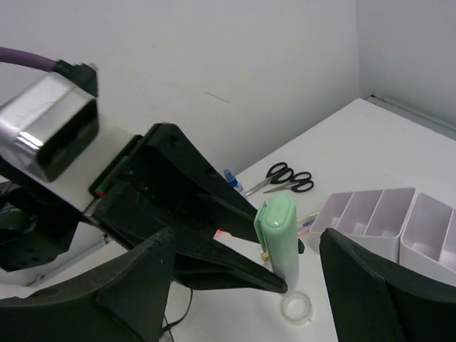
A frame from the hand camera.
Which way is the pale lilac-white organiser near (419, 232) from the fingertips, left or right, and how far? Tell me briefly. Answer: Probably 278 mm to the right.
